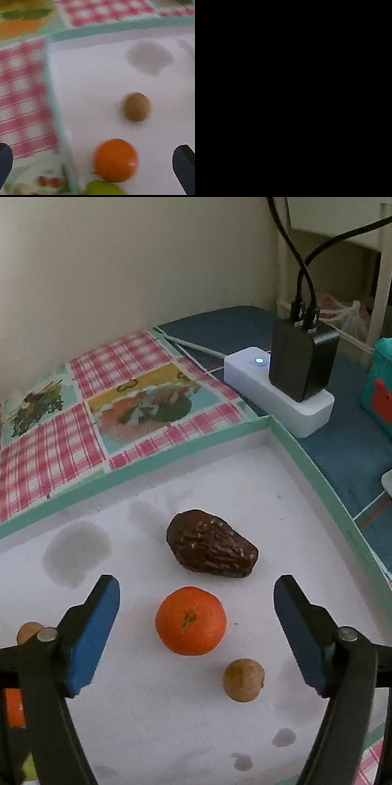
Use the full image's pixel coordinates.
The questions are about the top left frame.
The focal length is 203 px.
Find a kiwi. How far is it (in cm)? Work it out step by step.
Position in the image: (137, 107)
Edge pixels: (136, 92), (136, 122)
Size in pixels = 122 − 92 = 30 px
True size ≈ 2.6 cm
Distance from the camera = focal length × true size ÷ size in pixels = 203 × 2.6 ÷ 30 = 17.6 cm
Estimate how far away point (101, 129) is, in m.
0.180
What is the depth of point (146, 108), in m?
0.171
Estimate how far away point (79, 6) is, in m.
0.255
